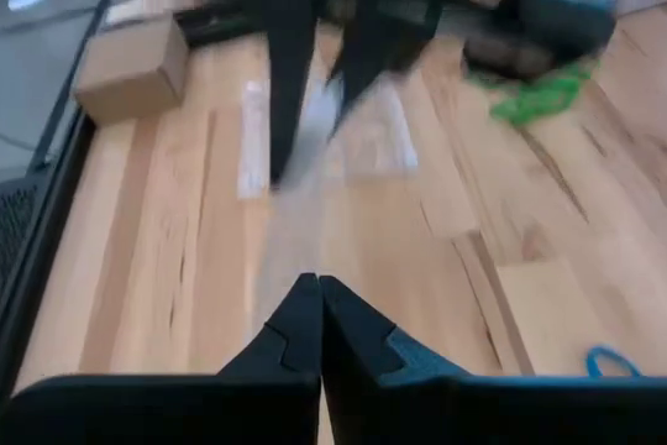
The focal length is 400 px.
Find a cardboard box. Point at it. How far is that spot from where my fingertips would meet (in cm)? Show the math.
Where the fingertips would meet: pixel (321, 296), depth ≈ 11.0 cm
Cardboard box: pixel (131, 73), depth ≈ 41.1 cm
Forward = object depth − fingertip depth = 41.1 − 11.0 = 30.1 cm
Right of the fingertips ≈ -16.8 cm
Down from the fingertips ≈ -17.7 cm
Total distance = √(forward² + right² + down²) = √(30.1² + (-16.8)² + (-17.7)²) = 38.7 cm
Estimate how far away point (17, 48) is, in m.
2.300
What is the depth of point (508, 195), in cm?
29.7
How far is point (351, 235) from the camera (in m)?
0.308
